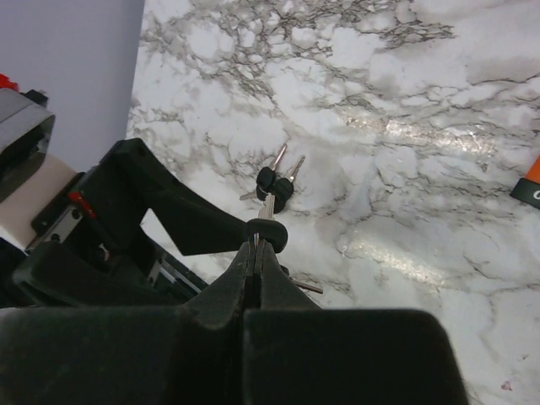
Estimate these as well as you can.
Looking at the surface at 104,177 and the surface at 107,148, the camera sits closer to the surface at 104,177.
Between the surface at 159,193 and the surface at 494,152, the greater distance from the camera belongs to the surface at 494,152.
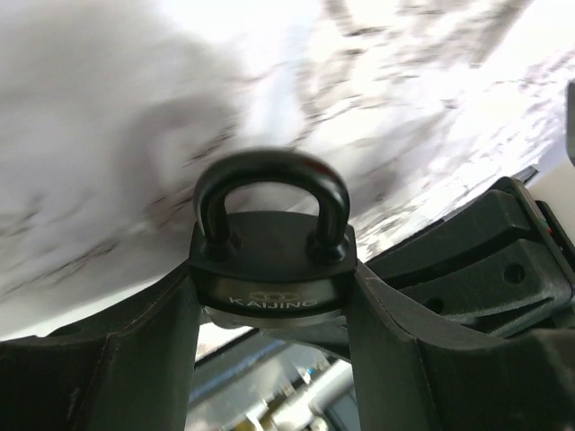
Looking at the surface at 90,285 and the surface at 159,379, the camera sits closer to the surface at 159,379.
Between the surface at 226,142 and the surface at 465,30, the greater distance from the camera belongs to the surface at 465,30.
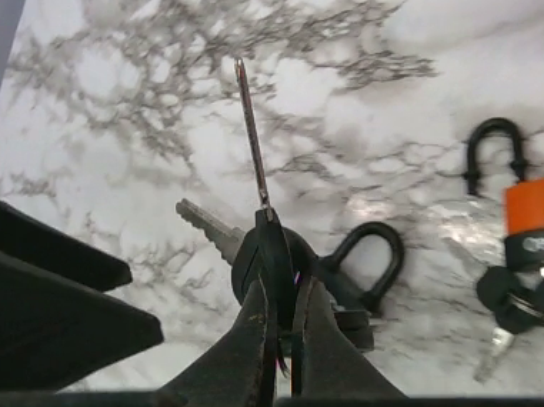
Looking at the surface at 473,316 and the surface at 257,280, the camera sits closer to the surface at 257,280.
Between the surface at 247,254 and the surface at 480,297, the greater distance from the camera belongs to the surface at 480,297.
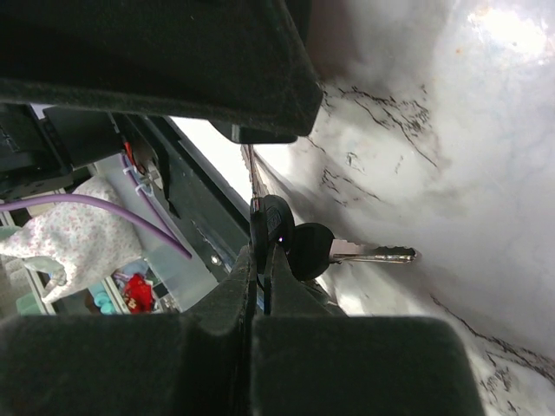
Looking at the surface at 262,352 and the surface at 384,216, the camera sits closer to the surface at 262,352.
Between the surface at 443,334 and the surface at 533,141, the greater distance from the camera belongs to the surface at 533,141.
